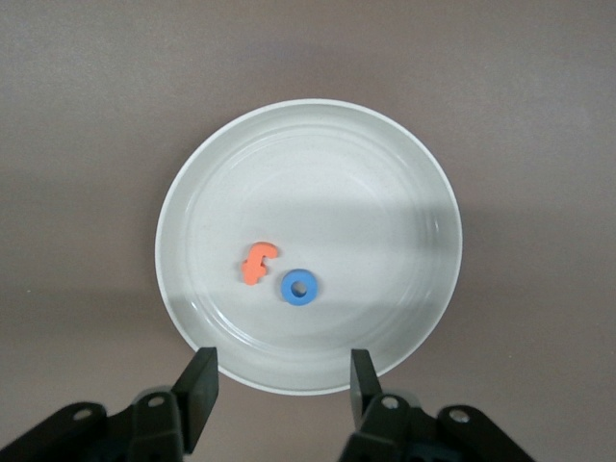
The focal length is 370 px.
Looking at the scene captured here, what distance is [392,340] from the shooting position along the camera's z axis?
272 mm

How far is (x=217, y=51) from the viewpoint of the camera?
0.750ft

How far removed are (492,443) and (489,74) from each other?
235mm

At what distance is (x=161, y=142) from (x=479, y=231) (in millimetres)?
232

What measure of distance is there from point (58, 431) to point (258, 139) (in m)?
0.177

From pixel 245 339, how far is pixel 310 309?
0.051 metres

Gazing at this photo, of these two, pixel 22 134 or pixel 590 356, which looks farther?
pixel 590 356

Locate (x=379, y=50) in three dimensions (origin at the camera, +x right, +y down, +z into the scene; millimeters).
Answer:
(45, -117, 239)

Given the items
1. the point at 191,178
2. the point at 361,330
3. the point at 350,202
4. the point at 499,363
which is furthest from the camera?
the point at 499,363

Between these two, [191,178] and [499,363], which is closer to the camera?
[191,178]

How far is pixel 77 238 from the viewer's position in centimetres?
24.6

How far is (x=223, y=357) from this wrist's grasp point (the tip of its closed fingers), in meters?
0.108

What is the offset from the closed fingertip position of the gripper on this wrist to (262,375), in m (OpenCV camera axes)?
(-0.023, 0.042, 0.100)

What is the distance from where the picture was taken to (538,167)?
0.269 m

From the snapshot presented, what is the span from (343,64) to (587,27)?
169mm

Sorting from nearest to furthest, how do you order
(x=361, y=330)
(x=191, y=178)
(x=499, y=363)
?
(x=191, y=178), (x=361, y=330), (x=499, y=363)

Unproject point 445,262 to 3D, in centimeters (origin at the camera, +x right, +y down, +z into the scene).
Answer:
(9.3, 2.1, 25.7)

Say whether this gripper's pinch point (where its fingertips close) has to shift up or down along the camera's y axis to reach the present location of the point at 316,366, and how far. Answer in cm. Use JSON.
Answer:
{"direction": "down", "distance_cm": 3.9}

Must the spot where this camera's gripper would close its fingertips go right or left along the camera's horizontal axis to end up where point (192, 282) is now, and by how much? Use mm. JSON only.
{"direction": "left", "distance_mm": 68}

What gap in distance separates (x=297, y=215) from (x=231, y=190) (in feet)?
0.154

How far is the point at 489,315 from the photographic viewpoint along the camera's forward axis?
0.292m

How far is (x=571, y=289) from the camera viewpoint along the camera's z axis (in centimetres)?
29.5

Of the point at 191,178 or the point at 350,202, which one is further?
the point at 350,202

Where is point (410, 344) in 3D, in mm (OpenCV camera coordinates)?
(72, 80, 266)

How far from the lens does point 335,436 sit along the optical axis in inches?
11.94

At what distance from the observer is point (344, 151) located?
0.803 ft

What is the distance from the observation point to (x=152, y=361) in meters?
0.272
